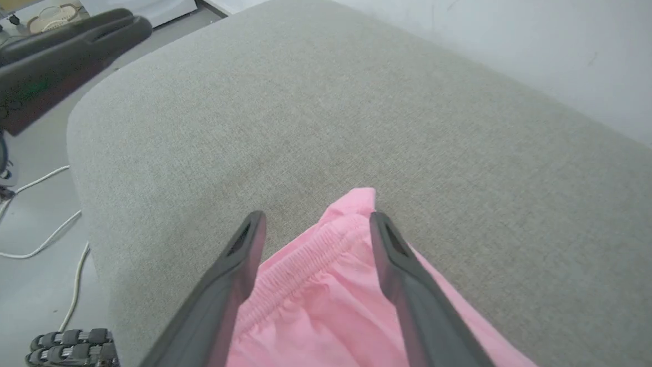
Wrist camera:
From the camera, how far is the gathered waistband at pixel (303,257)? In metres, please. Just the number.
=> 0.165
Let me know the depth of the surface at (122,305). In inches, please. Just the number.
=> 8.3
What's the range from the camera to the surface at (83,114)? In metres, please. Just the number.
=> 0.388
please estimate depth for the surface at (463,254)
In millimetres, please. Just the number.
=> 186
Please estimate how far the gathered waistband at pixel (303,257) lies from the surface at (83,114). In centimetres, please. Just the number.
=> 43.0
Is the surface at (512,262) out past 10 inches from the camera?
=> no
